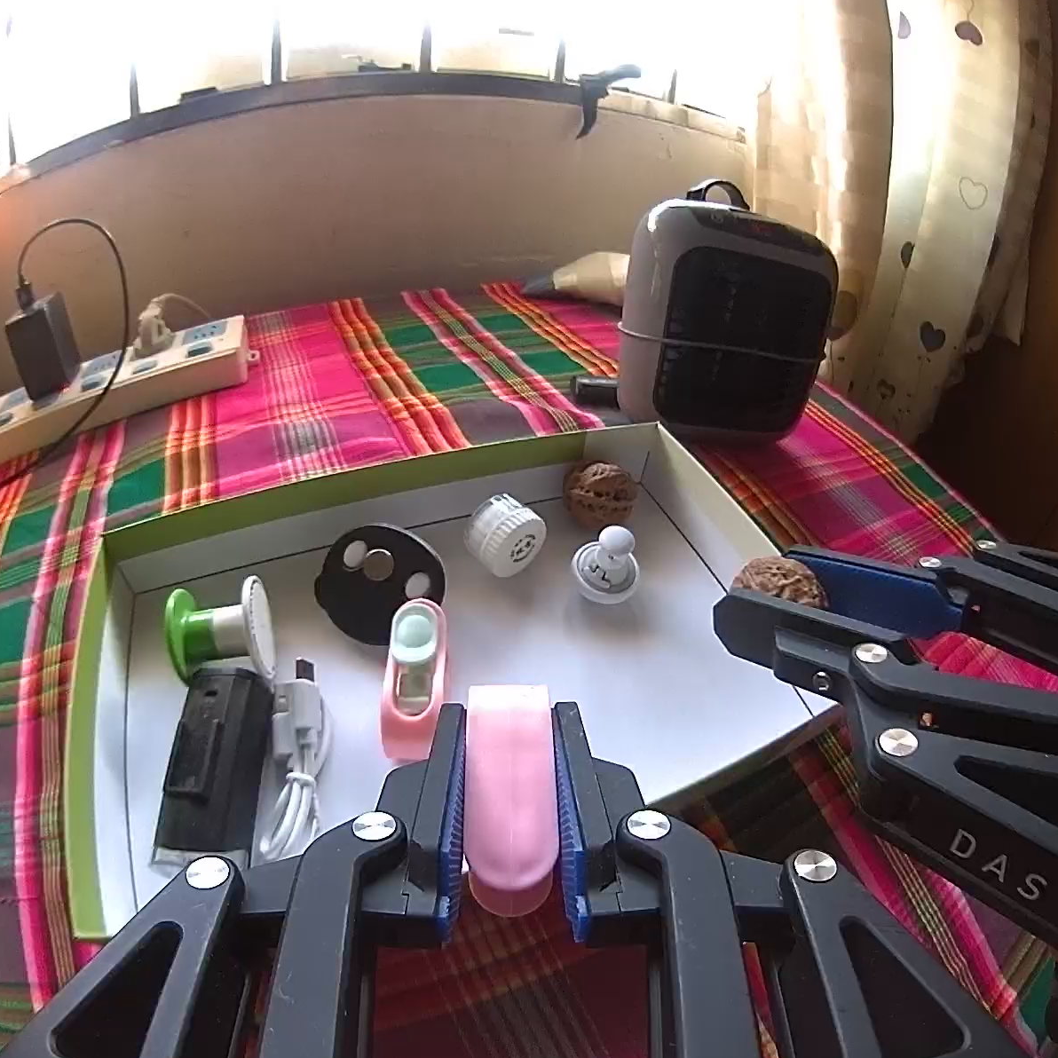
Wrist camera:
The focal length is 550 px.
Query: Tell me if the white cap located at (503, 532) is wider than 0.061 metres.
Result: no
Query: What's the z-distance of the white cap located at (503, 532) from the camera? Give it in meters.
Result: about 0.191 metres
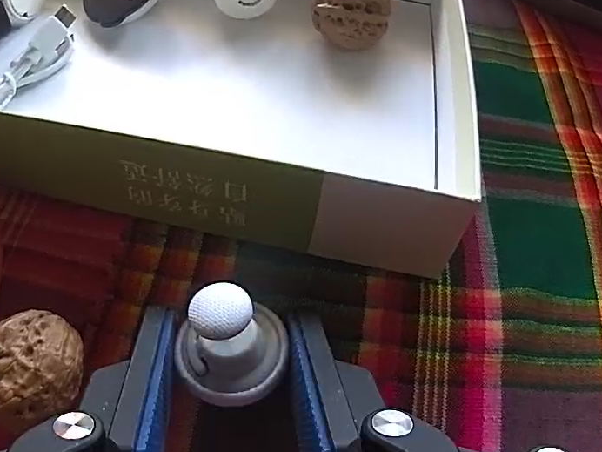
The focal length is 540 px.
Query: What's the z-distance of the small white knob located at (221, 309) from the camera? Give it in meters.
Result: about 0.100 metres
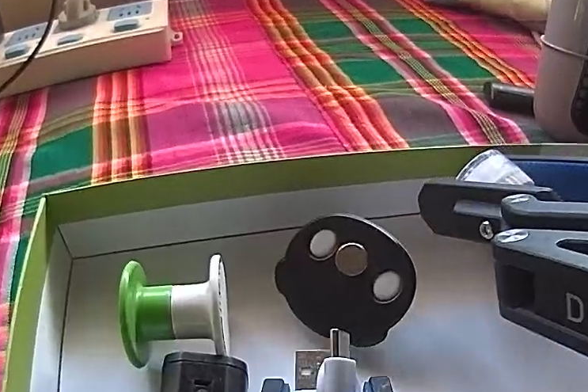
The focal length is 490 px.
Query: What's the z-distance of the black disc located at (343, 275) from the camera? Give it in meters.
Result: about 0.157 metres
